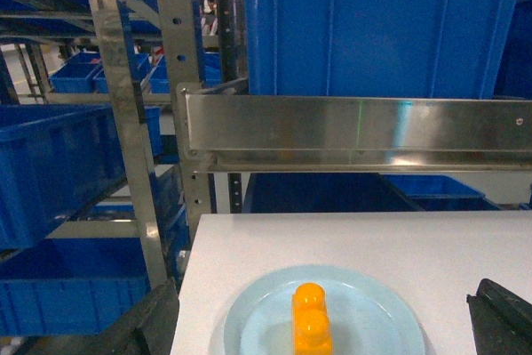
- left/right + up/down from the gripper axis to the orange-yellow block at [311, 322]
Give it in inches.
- It's 0.3 inches to the right and 5.8 inches down in the gripper's frame.
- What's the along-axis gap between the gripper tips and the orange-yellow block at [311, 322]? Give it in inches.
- Close to 5.1 inches.
